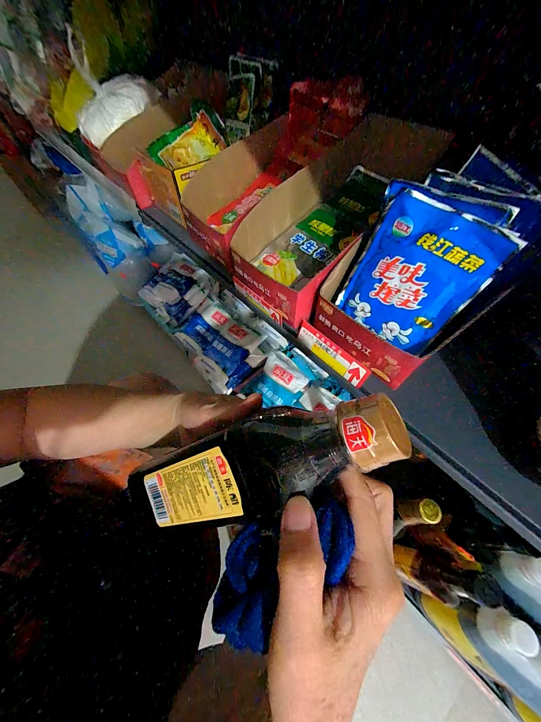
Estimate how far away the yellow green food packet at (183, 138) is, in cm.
41.5
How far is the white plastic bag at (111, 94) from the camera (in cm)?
44.7
